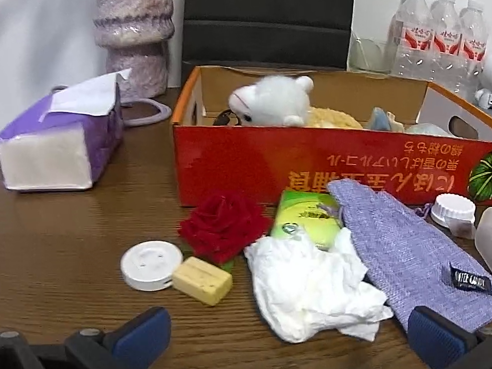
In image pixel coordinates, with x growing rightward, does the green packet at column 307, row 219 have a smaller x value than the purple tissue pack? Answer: No
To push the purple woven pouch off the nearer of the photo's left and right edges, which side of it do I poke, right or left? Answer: Left
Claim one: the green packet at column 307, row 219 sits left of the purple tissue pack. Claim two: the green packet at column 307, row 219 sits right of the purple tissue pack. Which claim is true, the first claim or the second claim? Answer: The second claim
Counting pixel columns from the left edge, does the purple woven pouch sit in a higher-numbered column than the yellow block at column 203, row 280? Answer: Yes
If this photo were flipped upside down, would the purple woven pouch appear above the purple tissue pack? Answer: Yes
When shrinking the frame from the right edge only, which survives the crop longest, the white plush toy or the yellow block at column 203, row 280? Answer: The yellow block
